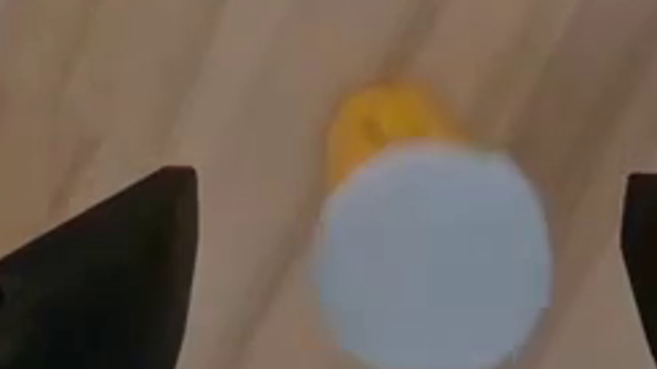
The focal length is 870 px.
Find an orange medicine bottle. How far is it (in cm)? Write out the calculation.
Position in the image: (428, 258)
Edge pixels: (318, 220), (548, 250)
Apparent size = √((548 − 318)² + (250 − 220)²) = 232 px
True size ≈ 2.6 cm
Distance = focal length × true size / apparent size = 870 × 2.6 / 232 = 9.8 cm
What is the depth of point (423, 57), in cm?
15.1
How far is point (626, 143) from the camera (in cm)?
15.6
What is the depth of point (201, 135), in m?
0.151
